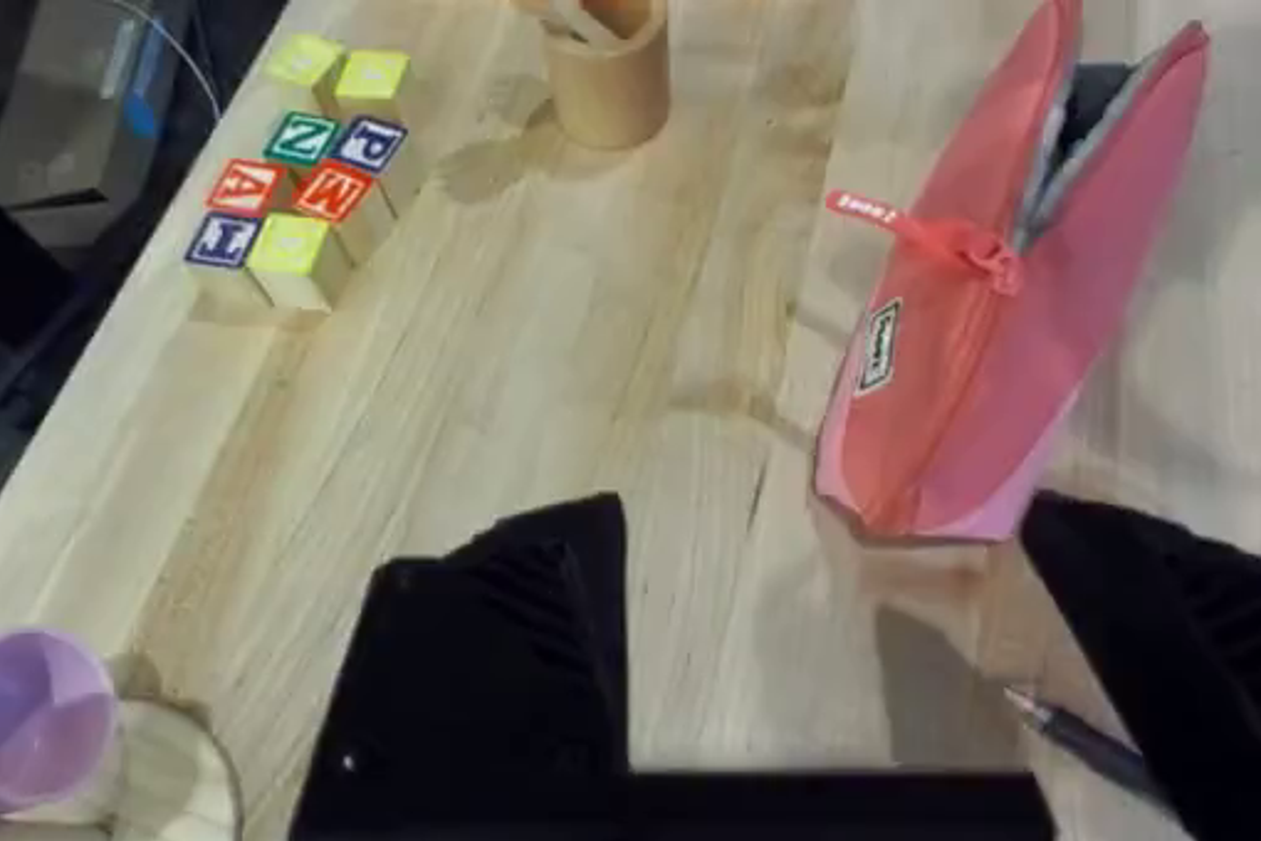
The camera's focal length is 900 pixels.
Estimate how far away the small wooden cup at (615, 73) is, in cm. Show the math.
Real size ≈ 5.6 cm
Endpoints: (550, 77), (668, 71)
Size in the image = √((668 − 550)² + (77 − 71)²) = 118 px
Depth = focal length × real size ÷ size in the image = 900 × 5.6 ÷ 118 = 42.7 cm
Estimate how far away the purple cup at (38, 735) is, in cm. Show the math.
Real size ≈ 5.4 cm
Endpoints: (38, 629), (38, 805)
Size in the image = 805 − 629 = 176 px
Depth = focal length × real size ÷ size in the image = 900 × 5.4 ÷ 176 = 27.6 cm
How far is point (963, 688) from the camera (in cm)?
32.7
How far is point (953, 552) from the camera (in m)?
0.349
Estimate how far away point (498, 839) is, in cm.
9.1
